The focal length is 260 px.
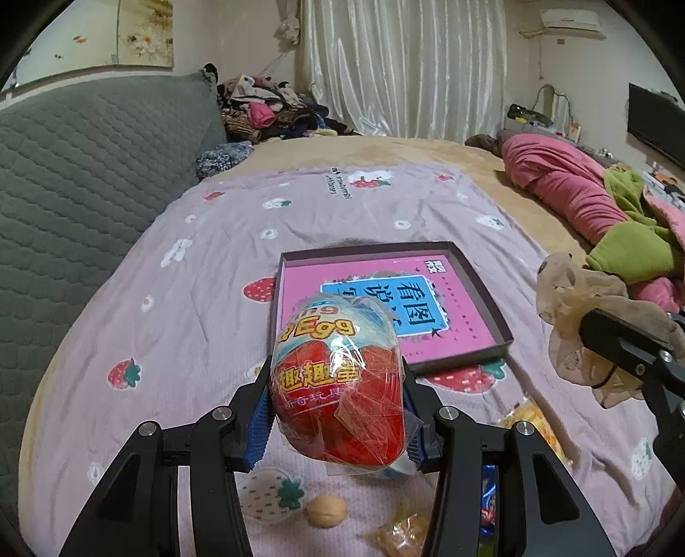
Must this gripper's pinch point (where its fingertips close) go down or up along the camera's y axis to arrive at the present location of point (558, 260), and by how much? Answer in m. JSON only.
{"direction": "up", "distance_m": 0.051}

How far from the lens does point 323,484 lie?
0.204 metres

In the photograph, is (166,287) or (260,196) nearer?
(166,287)

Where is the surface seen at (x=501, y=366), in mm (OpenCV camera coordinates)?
(215, 96, 294)

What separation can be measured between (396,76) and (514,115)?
1485 mm

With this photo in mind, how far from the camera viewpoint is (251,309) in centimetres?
38.1

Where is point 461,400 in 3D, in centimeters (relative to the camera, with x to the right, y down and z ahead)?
(14.1, 12.3, 26.3)

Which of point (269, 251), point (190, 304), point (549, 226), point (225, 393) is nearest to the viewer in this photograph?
point (225, 393)

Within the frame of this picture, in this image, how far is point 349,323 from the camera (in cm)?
9.3

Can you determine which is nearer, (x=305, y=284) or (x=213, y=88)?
(x=305, y=284)

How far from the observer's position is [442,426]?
71 mm

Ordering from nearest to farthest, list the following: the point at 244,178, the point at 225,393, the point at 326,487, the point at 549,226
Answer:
the point at 326,487
the point at 225,393
the point at 549,226
the point at 244,178

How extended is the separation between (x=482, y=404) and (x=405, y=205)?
0.480 meters

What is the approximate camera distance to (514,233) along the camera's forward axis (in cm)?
51.7

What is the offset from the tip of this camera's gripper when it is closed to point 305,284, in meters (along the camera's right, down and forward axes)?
(-0.052, -0.049, 0.287)

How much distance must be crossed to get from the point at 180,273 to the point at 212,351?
0.690ft

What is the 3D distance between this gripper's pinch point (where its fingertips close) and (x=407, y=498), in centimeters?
17.9

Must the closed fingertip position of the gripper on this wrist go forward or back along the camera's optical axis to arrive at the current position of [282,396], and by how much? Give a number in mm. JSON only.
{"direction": "back", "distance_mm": 50}

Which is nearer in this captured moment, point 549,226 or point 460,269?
point 460,269

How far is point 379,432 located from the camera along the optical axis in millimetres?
74

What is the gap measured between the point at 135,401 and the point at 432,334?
40.9 centimetres

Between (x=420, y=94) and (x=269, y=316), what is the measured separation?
2.689 metres

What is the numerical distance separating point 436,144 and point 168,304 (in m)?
1.479

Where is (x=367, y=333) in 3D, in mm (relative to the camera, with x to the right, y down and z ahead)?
(10, 14, 92)

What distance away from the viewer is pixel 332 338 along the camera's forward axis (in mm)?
88

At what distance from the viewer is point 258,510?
0.585 ft

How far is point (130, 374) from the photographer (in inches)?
10.81
